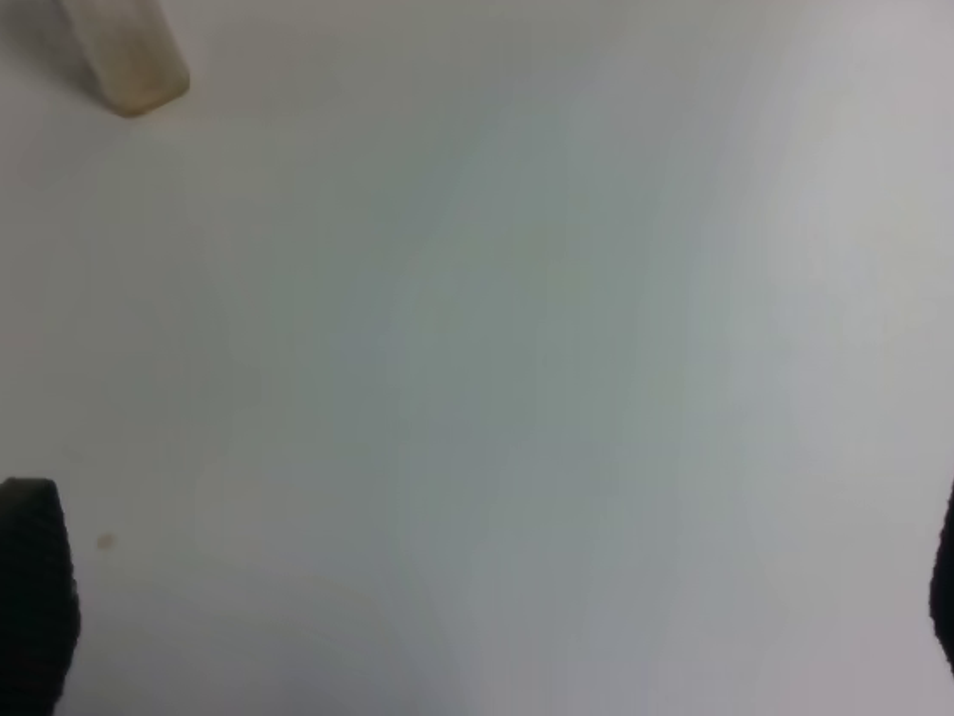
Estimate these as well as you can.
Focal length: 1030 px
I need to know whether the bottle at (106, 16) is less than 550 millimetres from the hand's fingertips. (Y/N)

Y

